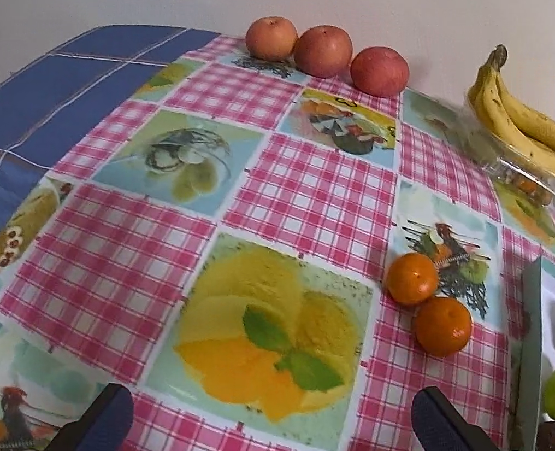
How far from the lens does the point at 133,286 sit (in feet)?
0.64

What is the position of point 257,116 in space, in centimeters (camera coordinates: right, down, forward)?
(-1.9, -11.1, 32.5)

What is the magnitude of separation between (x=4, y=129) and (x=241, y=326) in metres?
0.36

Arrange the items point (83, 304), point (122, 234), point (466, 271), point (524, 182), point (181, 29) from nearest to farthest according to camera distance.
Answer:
point (83, 304), point (122, 234), point (466, 271), point (524, 182), point (181, 29)

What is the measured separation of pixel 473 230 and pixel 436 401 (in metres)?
0.24

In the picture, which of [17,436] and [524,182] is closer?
[17,436]

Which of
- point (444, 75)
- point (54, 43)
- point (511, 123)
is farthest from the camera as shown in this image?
point (54, 43)

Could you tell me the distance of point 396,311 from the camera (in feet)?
0.70

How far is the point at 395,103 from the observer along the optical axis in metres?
0.42

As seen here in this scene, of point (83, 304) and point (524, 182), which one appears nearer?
point (83, 304)

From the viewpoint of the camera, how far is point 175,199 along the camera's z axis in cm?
24.3

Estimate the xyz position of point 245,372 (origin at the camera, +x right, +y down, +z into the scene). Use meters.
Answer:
(-0.018, 0.080, 0.172)

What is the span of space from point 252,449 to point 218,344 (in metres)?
0.06

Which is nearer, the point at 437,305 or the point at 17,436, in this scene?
the point at 17,436

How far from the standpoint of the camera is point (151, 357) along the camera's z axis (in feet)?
0.55

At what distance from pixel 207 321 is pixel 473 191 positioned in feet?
0.97

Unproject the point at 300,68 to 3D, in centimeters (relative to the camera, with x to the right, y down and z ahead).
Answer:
(3.2, -21.5, 42.2)

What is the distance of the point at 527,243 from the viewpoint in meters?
0.28

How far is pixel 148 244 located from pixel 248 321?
87 millimetres

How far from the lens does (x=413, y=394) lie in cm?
17.7

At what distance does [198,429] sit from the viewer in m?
0.15

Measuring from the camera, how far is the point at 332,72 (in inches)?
16.18

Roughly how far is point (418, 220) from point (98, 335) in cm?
25.9
